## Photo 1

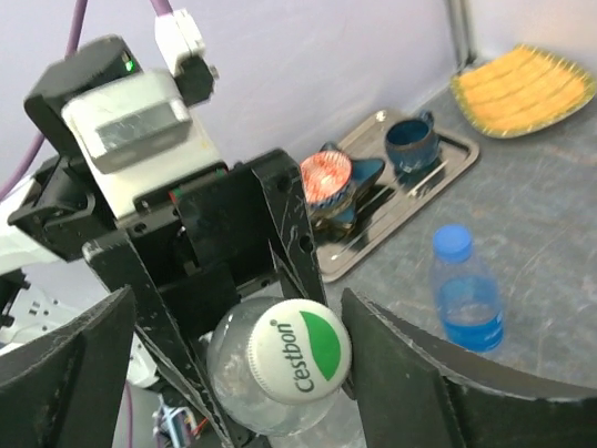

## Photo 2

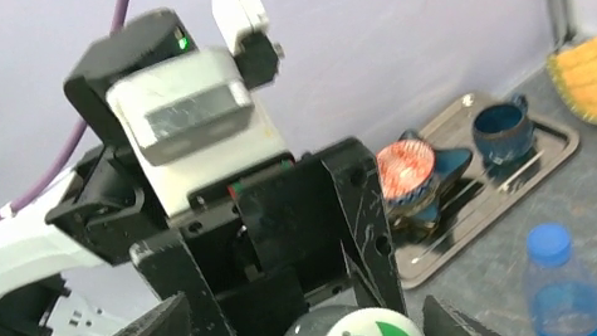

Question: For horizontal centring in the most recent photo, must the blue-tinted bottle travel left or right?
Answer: Left

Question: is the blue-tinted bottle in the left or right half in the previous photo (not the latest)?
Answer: Right

